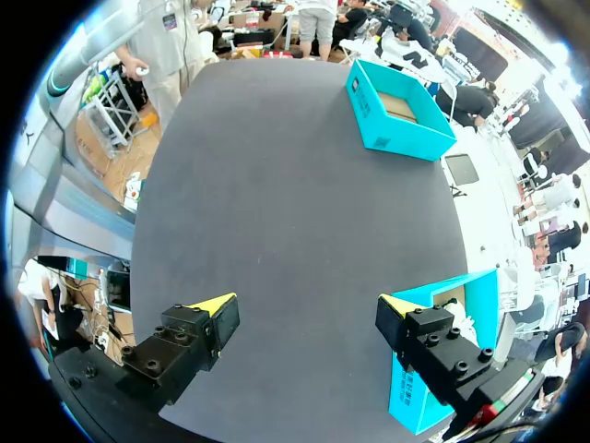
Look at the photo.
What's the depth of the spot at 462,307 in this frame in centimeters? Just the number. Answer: 35.3
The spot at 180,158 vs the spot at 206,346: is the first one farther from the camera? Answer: Yep.
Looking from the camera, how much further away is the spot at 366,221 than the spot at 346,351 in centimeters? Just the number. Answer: 9.6
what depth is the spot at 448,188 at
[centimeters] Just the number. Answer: 55.0
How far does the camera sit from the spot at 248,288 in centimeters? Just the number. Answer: 37.2
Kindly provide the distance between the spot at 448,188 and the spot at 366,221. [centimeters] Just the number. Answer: 38.9
